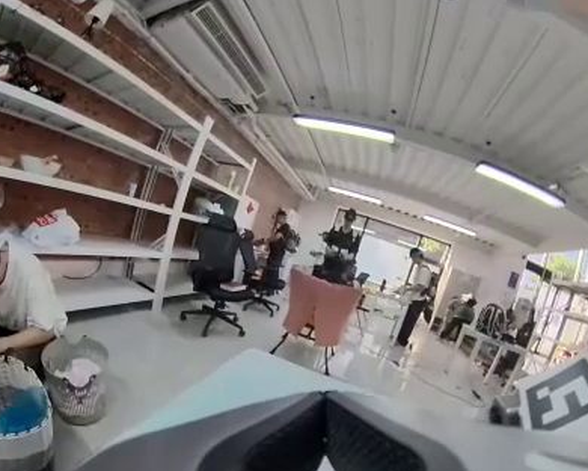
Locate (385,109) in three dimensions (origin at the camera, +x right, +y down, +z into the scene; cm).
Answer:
(99.3, -147.6, 241.1)

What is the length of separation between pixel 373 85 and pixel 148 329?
3114 millimetres

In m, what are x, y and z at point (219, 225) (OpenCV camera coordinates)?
(-0.791, -0.117, 2.418)

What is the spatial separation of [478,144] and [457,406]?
9.605ft

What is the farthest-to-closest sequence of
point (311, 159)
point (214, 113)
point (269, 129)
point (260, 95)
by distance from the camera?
point (311, 159)
point (269, 129)
point (214, 113)
point (260, 95)

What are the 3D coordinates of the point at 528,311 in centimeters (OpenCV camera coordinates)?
(616.4, 168.7, 397.0)

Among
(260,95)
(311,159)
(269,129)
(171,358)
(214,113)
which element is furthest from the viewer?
(311,159)

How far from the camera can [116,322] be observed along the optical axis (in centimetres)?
159.4

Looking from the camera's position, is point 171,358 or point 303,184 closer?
point 171,358

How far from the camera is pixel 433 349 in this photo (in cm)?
321.2

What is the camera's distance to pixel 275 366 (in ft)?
2.064

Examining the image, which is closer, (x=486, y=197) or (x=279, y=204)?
(x=486, y=197)

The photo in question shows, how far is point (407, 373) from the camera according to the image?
214.8 centimetres

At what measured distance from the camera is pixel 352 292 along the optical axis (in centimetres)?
173.5

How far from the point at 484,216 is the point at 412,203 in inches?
56.77

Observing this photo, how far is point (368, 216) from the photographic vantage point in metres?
4.523

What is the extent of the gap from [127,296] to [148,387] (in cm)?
101.5

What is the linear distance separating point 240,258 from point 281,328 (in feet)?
3.719

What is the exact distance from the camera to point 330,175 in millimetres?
4510

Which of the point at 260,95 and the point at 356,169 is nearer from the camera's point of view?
the point at 260,95

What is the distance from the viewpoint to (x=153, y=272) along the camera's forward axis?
258.8 cm

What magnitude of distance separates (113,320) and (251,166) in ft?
7.568

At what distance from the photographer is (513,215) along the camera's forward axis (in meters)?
2.995
